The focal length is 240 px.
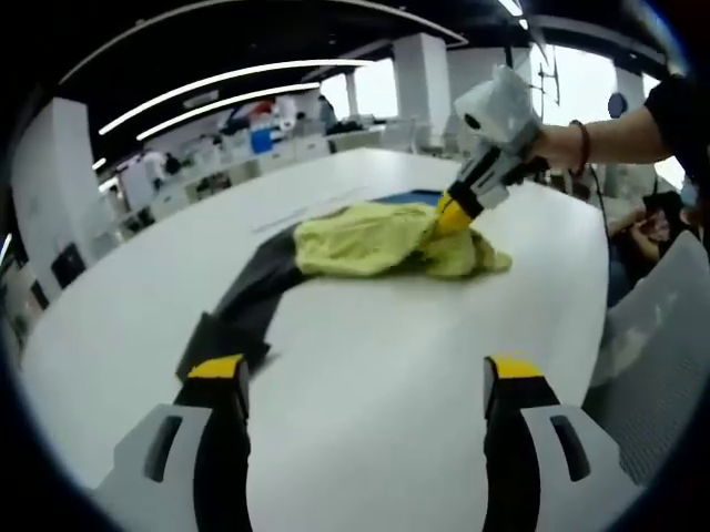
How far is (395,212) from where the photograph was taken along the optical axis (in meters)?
0.419

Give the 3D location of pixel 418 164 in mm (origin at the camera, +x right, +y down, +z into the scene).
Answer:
(194, -338, 775)

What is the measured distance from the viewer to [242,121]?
4.581 metres

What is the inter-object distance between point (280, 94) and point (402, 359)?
6.624 metres

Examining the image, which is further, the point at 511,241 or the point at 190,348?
the point at 511,241

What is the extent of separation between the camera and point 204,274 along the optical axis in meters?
0.343

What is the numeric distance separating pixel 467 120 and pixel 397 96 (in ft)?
16.102

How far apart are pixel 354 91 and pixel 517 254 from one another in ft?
20.570

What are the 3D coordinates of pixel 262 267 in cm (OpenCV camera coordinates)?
(-15.1, 1.2, 32.7)

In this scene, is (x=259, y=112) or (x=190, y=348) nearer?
(x=190, y=348)

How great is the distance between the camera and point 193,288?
1.025 ft

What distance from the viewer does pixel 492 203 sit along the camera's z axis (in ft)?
0.736

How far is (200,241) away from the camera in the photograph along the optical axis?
1.515 ft

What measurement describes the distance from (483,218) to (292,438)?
439 mm

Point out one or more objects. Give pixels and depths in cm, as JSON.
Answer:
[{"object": "white table", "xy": [366, 366], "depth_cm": 19.4}]

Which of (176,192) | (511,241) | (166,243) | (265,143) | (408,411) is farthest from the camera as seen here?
(265,143)

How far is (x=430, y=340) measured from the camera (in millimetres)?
208

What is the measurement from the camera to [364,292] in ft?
0.901
